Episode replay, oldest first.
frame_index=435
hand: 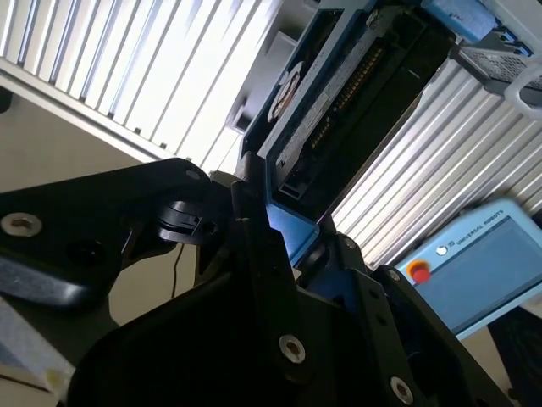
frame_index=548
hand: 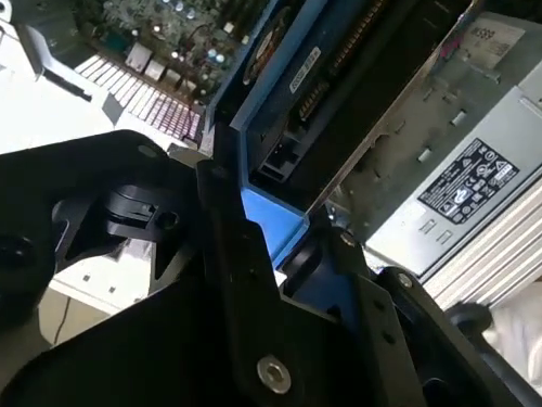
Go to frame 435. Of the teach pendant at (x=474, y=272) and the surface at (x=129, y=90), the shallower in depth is the surface at (x=129, y=90).
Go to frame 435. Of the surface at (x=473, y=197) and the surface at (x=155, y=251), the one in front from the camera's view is the surface at (x=155, y=251).
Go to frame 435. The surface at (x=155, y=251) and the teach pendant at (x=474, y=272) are 593 mm apart.
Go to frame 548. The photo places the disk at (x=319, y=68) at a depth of 122 mm.
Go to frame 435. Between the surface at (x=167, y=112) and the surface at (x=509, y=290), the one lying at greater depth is the surface at (x=509, y=290).
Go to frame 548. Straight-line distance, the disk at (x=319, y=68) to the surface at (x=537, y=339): 805 mm.
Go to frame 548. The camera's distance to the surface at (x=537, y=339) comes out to 747 mm.
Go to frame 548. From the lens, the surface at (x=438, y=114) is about 365 mm away.
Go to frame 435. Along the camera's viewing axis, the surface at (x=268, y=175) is 140 mm out.
